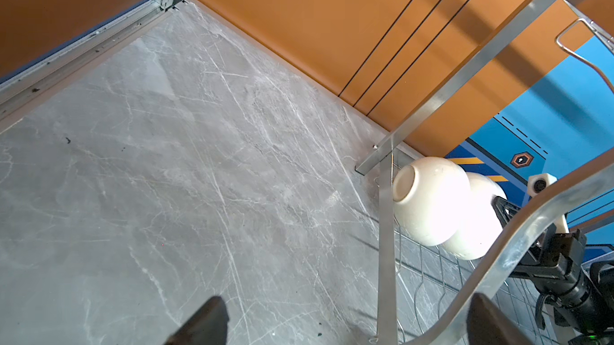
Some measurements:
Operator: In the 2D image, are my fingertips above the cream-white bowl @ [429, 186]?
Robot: No.
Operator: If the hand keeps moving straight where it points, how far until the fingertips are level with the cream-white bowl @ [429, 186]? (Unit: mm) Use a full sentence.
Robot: The cream-white bowl @ [429, 186] lies ahead of the gripper tips, along the gripper axis, by 249 mm.
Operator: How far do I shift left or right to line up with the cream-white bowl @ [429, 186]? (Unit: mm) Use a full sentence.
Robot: The off-center distance of the cream-white bowl @ [429, 186] from the gripper centerline is 99 mm to the right.
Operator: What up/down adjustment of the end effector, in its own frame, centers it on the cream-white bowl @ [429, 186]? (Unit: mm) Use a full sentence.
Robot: In the gripper frame, the vertical correction needed to align with the cream-white bowl @ [429, 186] is 130 mm down.
